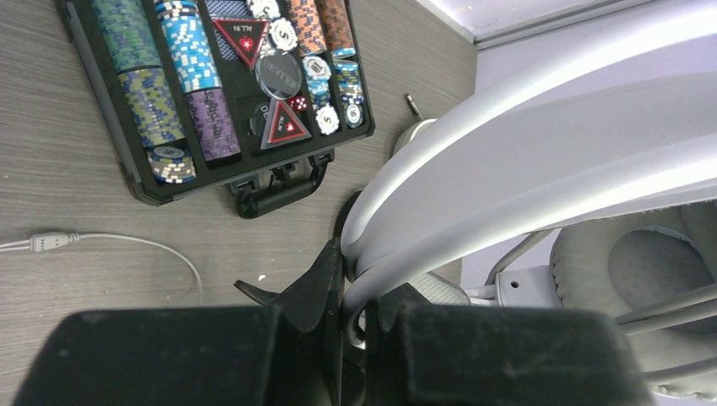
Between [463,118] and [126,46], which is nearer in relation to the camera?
[463,118]

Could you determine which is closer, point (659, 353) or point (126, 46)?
point (659, 353)

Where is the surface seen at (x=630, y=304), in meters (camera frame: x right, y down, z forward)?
(0.128, 0.047, 0.170)

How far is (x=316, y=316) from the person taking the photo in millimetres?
73

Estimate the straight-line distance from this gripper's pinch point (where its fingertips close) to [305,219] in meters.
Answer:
0.39

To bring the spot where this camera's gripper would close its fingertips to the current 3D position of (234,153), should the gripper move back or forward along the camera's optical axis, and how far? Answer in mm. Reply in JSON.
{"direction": "forward", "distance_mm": 234}

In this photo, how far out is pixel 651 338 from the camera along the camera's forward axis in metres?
0.16

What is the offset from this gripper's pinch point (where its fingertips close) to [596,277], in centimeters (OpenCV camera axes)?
(12.1, 1.8, 3.0)

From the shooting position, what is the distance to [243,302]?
469mm

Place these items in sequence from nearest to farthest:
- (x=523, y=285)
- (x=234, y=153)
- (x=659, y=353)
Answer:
(x=659, y=353) < (x=523, y=285) < (x=234, y=153)

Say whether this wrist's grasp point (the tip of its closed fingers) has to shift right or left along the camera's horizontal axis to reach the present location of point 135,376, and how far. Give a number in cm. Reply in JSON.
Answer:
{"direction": "left", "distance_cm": 1.6}

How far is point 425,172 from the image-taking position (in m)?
0.10

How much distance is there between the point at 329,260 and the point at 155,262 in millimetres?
354

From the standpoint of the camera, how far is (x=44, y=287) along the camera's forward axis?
1.089 ft

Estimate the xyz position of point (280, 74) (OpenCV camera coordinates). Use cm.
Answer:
(-9.1, -15.4, 42.7)

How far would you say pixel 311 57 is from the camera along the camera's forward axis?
1.545 ft

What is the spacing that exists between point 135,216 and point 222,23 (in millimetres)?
224

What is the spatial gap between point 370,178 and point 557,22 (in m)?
0.53

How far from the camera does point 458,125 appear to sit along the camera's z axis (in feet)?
0.28

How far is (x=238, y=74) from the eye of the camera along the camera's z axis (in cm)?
40.0

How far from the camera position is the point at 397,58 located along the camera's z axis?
0.66 metres

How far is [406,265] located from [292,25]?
43.6 centimetres

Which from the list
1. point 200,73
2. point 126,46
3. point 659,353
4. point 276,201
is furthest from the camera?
point 276,201

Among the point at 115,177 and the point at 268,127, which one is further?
the point at 268,127

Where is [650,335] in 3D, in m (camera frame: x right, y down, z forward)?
(0.130, 0.058, 0.160)

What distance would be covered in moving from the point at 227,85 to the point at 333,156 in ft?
0.54

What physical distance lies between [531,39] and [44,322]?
94.9 cm
